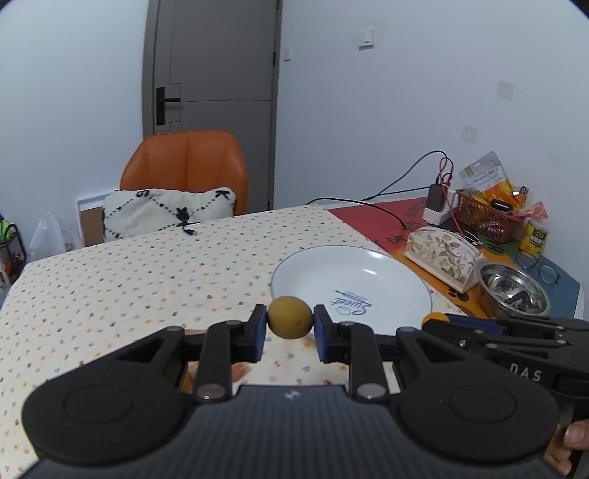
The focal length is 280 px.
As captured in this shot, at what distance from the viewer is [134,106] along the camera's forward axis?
129.2cm

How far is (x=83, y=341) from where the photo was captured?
0.258 meters

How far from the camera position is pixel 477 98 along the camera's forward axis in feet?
2.071

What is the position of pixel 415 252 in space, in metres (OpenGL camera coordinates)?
(0.226, -0.012, -0.468)

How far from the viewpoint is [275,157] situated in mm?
1905

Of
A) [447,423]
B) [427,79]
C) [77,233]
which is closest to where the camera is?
[447,423]

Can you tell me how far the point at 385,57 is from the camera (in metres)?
0.888

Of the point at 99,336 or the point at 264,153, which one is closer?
the point at 99,336

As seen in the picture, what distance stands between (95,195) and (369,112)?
5.361ft

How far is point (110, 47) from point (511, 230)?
6.783 feet

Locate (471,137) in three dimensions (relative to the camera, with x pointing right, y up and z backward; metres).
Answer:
(0.585, 0.353, -0.699)

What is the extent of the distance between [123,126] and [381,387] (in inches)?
70.63

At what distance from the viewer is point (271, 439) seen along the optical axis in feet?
0.146

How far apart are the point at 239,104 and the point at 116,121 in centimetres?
80.3

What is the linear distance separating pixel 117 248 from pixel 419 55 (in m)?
1.124

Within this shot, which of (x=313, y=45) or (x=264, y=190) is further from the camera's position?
(x=264, y=190)

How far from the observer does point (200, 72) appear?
1.385m

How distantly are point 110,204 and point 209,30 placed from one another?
130.5 centimetres

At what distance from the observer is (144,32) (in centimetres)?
107.2

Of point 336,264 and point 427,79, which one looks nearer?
point 336,264

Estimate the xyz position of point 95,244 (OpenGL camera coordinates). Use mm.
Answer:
(-1229, 13, -1393)

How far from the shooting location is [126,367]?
6.1 centimetres

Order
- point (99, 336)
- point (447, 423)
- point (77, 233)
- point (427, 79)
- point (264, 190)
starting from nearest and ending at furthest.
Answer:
point (447, 423), point (99, 336), point (427, 79), point (77, 233), point (264, 190)
